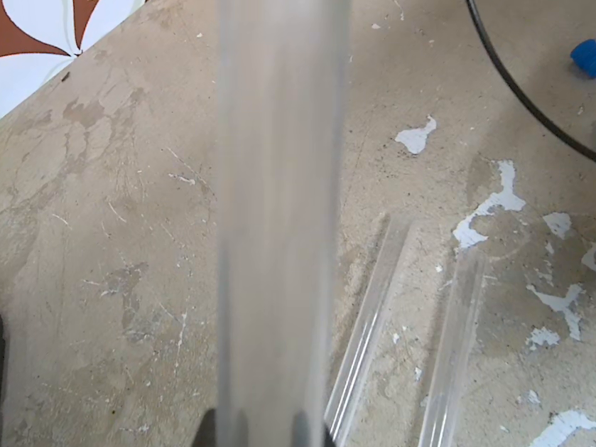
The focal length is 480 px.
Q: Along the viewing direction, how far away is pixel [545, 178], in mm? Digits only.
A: 301
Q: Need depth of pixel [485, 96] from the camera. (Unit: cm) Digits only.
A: 33.5
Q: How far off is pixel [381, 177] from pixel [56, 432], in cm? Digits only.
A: 25.5
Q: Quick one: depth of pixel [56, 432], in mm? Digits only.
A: 299
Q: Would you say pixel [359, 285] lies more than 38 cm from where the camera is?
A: no
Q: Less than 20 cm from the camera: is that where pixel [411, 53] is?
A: no
